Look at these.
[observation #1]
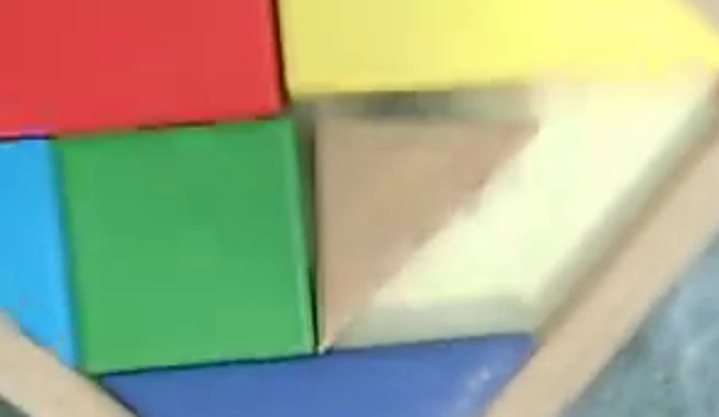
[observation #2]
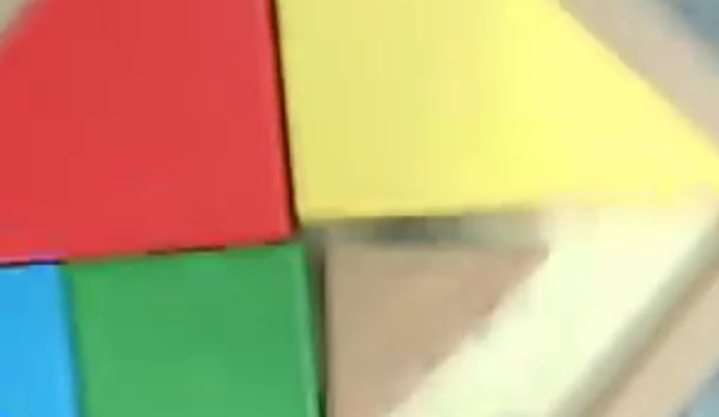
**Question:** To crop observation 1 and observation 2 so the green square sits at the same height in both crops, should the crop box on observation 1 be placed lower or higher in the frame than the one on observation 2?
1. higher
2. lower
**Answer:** 1

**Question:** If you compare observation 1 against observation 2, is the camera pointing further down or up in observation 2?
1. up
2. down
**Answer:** 1

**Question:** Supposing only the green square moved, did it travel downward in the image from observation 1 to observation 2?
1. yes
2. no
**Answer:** 1

